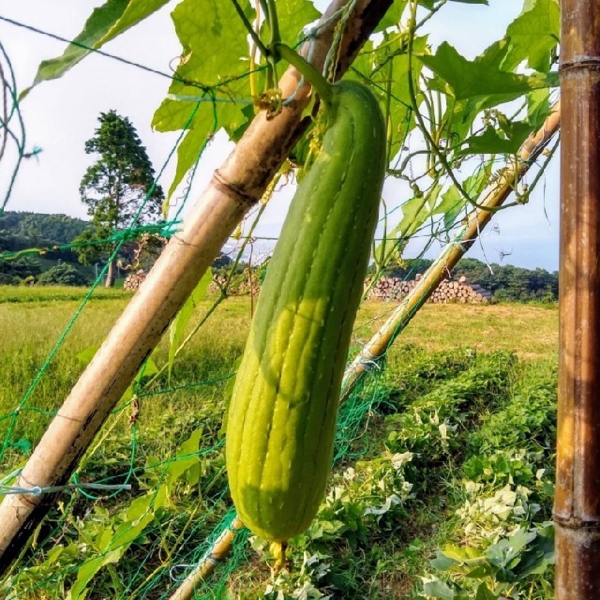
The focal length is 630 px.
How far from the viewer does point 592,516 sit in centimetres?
46

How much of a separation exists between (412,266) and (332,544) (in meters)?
1.60

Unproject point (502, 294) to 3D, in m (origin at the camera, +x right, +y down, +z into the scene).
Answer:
(5.55, -0.14, 17.30)

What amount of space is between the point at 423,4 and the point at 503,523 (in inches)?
100

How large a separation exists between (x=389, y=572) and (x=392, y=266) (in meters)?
1.70

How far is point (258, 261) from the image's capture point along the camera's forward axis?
1188 millimetres

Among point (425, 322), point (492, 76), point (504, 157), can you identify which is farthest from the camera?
point (425, 322)

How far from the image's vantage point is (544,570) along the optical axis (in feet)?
6.24

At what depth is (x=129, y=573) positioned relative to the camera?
104 inches

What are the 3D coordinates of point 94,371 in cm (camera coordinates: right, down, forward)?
(-19, 6, 57)

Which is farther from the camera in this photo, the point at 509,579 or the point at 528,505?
the point at 528,505

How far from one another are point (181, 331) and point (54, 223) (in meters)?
26.0

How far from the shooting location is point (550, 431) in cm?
415

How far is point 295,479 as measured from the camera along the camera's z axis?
0.52m

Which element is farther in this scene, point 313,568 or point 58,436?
point 313,568

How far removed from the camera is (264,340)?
0.51m

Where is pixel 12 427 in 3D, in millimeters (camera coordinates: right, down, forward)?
(-414, 183, 911)

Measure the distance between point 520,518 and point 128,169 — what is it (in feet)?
65.3

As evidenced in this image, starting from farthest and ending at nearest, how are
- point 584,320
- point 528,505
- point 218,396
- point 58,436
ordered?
point 218,396
point 528,505
point 58,436
point 584,320

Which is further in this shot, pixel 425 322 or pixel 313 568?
pixel 425 322

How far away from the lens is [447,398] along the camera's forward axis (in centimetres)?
482

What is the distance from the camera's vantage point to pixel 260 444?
1.70ft

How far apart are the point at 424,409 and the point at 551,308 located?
1269 centimetres
